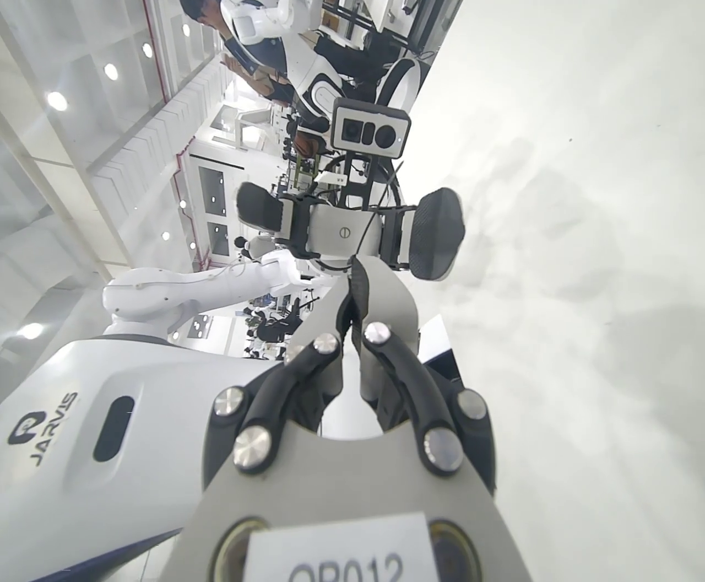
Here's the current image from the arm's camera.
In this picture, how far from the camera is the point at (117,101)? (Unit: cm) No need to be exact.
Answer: It's 349 centimeters away.
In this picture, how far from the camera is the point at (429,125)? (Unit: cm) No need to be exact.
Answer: It's 38 centimeters away.
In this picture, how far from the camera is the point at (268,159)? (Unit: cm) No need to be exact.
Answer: It's 474 centimeters away.
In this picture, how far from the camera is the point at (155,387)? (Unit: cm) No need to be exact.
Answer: It's 34 centimeters away.
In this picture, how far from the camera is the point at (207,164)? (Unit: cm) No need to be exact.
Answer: It's 473 centimeters away.
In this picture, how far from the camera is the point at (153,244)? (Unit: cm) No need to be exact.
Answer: It's 447 centimeters away.
